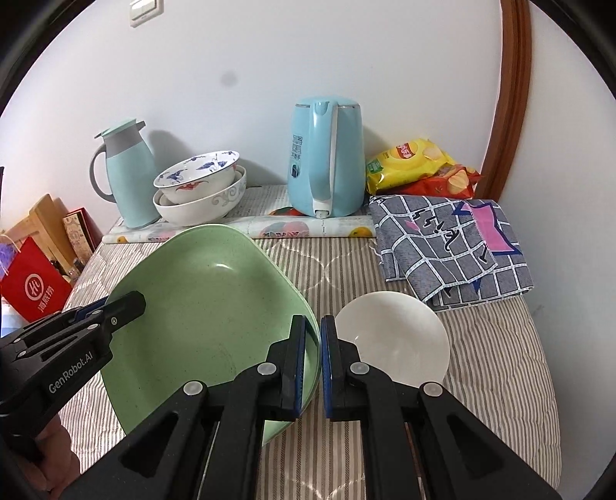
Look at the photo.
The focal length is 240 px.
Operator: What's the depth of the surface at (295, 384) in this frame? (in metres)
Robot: about 0.072 m
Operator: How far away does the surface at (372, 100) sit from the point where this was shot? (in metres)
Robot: about 0.392 m
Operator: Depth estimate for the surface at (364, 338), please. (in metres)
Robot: about 0.256 m
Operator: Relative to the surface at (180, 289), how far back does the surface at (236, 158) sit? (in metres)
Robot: about 0.262 m
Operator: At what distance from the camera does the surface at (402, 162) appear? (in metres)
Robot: about 0.399 m
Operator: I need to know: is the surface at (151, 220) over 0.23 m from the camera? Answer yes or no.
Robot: yes
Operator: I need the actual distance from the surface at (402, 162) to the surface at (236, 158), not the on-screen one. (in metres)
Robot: about 0.319 m
